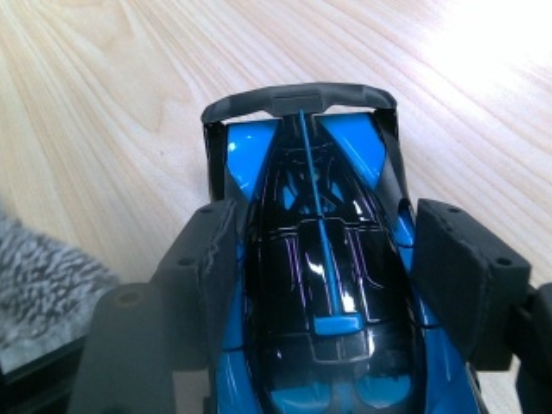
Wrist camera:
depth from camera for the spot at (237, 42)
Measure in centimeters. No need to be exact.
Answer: about 21 cm
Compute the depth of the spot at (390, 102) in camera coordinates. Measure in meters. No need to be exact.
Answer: about 0.11 m
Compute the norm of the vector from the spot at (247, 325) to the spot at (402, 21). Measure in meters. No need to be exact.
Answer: about 0.20 m
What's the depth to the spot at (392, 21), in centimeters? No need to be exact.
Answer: about 21 cm
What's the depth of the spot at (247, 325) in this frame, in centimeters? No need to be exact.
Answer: about 8 cm
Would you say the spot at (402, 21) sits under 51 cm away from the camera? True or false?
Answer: true
